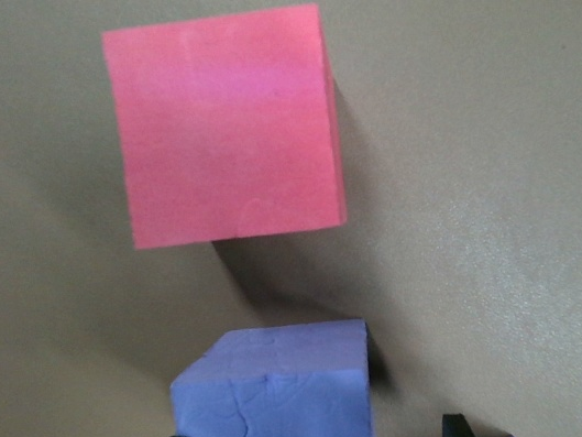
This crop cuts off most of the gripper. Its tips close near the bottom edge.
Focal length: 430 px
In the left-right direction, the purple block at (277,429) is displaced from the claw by one centimetre left.
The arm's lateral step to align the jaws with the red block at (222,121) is two centimetres left.
